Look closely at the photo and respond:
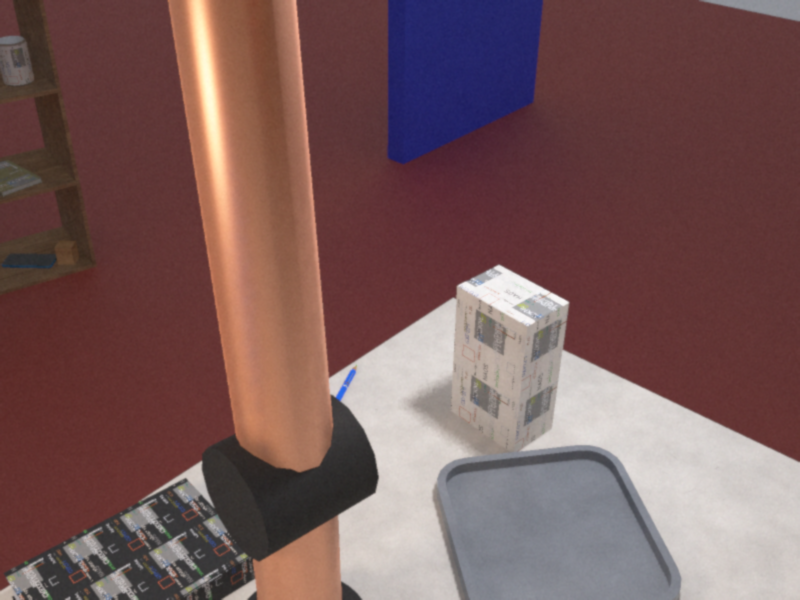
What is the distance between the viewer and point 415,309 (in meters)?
2.472

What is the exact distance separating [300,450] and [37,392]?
177.8 centimetres

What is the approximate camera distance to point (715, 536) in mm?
839

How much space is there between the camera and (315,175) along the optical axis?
315.0 centimetres

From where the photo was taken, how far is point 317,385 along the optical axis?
22.33 inches

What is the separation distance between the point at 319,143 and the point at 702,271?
57.52 inches

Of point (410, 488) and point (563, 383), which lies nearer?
point (410, 488)

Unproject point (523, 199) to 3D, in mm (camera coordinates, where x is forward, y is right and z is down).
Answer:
(3017, 406, -330)

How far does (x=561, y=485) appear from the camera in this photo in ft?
2.911

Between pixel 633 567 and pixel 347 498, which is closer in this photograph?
pixel 347 498

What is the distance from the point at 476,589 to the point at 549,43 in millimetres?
3925

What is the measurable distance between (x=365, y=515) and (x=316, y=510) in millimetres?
272

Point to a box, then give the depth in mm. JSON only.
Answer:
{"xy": [507, 356], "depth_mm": 876}

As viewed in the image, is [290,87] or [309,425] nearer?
[290,87]

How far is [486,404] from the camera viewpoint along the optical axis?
3.050 ft

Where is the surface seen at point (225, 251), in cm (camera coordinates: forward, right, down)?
(50.6, -9.6, -2.7)

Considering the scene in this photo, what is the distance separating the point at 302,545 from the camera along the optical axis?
0.620 m

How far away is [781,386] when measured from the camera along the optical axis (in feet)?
7.258
